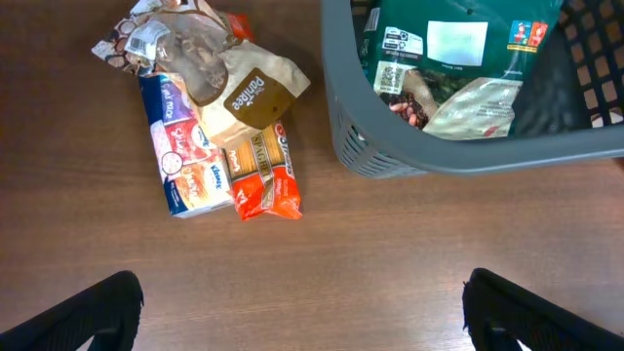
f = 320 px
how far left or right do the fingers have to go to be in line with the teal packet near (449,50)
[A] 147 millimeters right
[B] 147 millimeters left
[A]
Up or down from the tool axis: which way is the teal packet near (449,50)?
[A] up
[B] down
[A]
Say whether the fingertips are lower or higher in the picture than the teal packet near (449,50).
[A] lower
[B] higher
[A]
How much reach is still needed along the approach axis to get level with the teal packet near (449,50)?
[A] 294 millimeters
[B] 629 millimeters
[A]
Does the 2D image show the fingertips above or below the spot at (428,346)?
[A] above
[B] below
[A]
